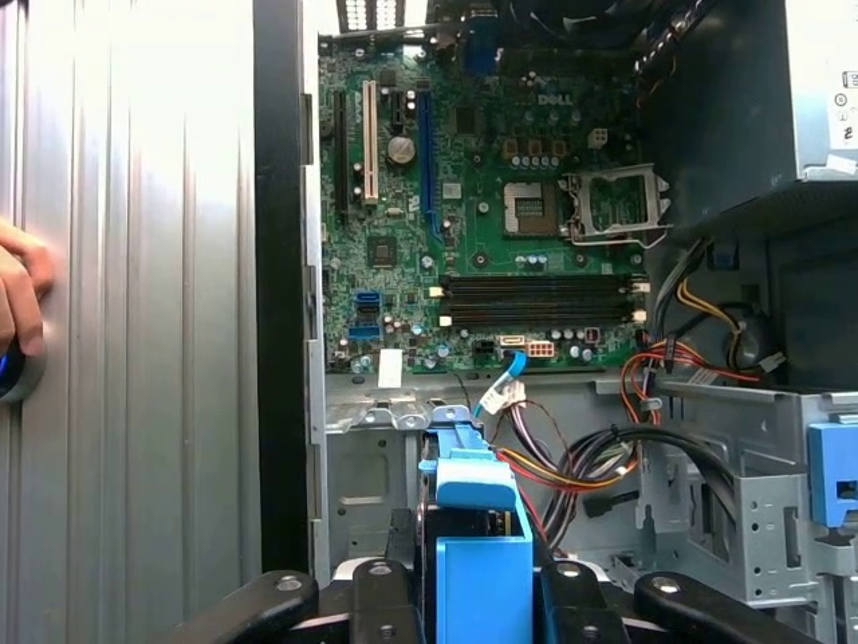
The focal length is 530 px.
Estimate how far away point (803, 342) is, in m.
0.385
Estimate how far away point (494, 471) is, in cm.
13.3
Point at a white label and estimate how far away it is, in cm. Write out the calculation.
Location: (392, 356)
Opposite edges: (390, 349), (390, 388)
Size in pixels = 388 − 349 = 39 px
Actual size ≈ 2.5 cm
Distance from the camera = focal length × actual size / size in pixels = 530 × 2.5 / 39 = 34.0 cm
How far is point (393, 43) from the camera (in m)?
0.396
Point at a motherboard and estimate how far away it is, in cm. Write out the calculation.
Location: (489, 200)
Opposite edges: (489, 74), (493, 367)
Size in pixels = √((493 − 489)² + (367 − 74)²) = 293 px
Actual size ≈ 22.1 cm
Distance from the camera = focal length × actual size / size in pixels = 530 × 22.1 / 293 = 40.0 cm
